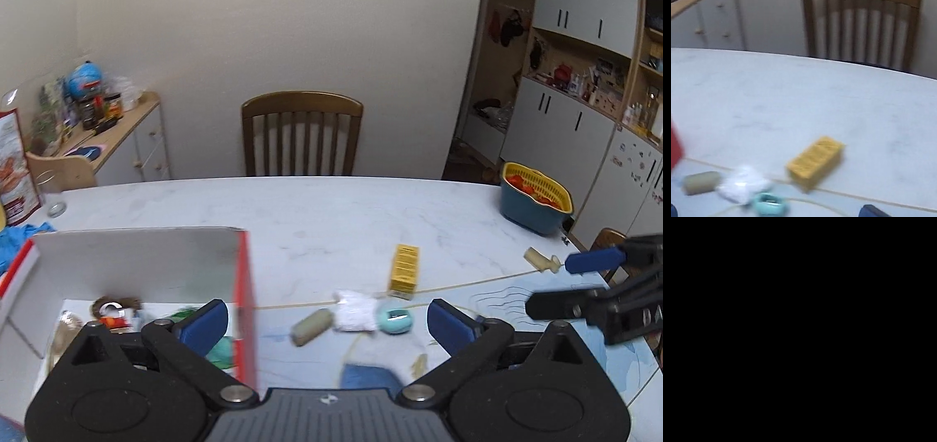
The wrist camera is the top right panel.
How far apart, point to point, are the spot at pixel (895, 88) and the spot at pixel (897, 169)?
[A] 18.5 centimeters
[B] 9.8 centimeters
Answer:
A
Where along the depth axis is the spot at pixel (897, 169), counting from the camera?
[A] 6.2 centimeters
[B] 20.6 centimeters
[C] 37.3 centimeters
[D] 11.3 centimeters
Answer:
C
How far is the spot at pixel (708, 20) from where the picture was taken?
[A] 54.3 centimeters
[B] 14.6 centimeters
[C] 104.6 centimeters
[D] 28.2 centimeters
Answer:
C
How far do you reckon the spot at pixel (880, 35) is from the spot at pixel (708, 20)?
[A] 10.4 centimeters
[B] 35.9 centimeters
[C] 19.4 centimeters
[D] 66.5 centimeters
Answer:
D
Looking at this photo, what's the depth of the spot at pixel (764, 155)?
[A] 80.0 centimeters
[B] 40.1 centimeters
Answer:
B
